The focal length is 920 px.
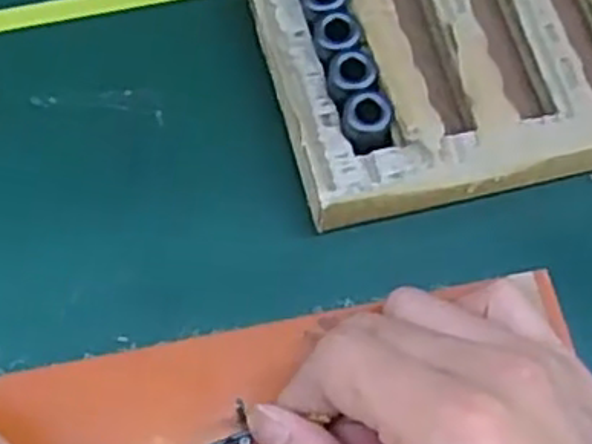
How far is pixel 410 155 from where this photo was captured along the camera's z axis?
0.34 meters

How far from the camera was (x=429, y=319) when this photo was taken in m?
0.29

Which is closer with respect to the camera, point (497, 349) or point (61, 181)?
point (497, 349)

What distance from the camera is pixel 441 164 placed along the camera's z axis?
1.104 ft

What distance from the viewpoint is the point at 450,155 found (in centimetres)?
33.8

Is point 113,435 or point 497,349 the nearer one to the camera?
point 497,349

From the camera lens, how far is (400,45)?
34.6 cm

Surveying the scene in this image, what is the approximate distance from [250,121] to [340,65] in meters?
0.04

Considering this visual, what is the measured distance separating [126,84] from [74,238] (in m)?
0.07

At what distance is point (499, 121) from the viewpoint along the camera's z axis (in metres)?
0.34

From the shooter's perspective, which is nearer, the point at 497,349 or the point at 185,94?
the point at 497,349

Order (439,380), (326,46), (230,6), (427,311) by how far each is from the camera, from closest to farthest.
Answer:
(439,380)
(427,311)
(326,46)
(230,6)

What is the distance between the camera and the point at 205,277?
1.119 feet

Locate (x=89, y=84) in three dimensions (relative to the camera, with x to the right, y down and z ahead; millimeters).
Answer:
(-84, -55, 368)

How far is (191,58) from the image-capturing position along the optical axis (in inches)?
14.72

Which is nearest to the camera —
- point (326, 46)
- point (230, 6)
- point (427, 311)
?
point (427, 311)

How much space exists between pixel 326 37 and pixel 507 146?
0.08m

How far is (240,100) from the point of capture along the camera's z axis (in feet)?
1.20

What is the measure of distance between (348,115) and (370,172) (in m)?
0.02

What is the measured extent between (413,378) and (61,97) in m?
0.19

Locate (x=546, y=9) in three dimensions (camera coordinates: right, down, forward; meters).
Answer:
(0.096, -0.081, 0.364)

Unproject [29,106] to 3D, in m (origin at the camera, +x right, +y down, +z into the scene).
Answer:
(-0.107, -0.046, 0.362)

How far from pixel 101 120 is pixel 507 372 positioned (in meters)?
0.19
